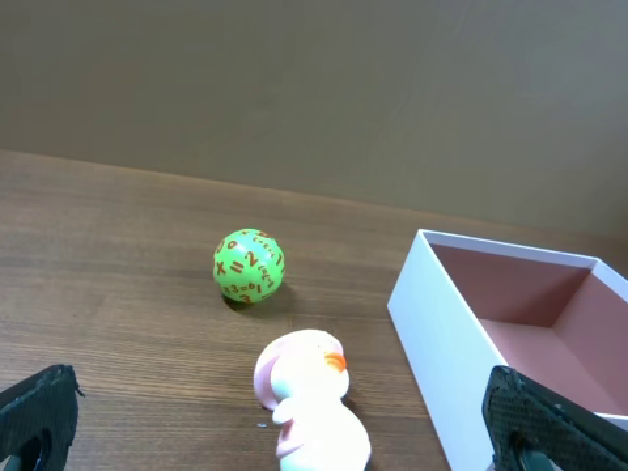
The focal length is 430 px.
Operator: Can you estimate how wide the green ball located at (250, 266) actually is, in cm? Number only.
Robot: 6.0
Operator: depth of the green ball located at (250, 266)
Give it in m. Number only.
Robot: 0.352
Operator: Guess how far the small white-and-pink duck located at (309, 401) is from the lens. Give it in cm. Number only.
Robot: 25.4
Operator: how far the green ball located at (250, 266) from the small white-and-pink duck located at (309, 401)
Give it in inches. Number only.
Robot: 5.1
